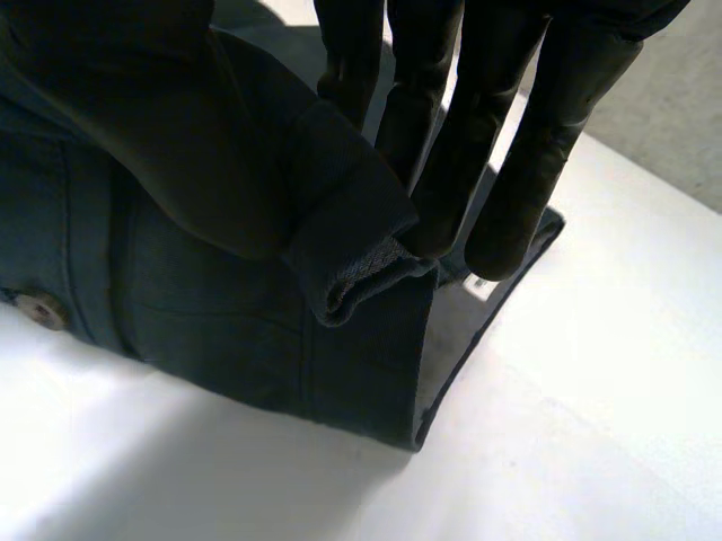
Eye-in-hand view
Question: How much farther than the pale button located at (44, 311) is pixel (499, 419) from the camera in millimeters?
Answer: roughly 50 millimetres

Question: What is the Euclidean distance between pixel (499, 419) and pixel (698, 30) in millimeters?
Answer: roughly 608 millimetres

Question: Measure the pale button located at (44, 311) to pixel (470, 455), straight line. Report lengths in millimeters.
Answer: roughly 174 millimetres

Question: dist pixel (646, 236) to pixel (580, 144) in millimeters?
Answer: roughly 204 millimetres

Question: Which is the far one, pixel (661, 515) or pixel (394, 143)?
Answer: pixel (661, 515)

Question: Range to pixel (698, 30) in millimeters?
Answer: roughly 543 millimetres

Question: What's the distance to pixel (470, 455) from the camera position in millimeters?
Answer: roughly 187 millimetres

